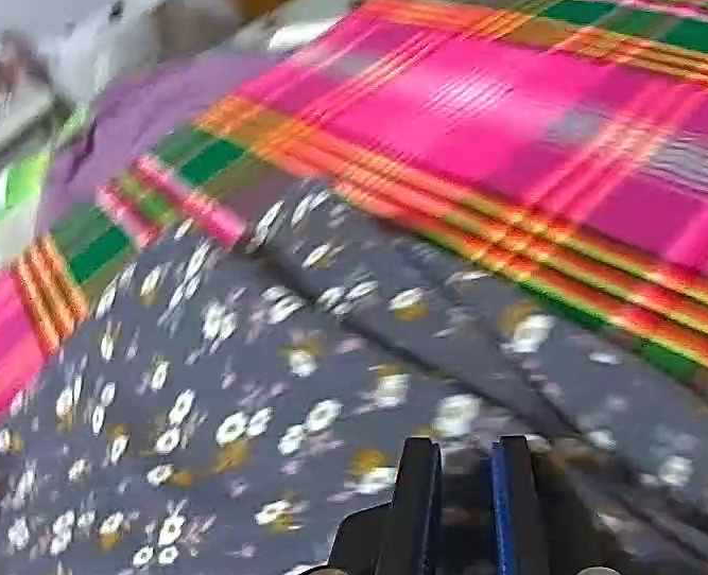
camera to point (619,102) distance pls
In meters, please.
0.256m
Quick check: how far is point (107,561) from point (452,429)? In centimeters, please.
9.8cm
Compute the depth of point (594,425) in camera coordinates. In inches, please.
5.3in
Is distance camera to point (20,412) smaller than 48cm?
yes
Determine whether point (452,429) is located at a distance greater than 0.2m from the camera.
no
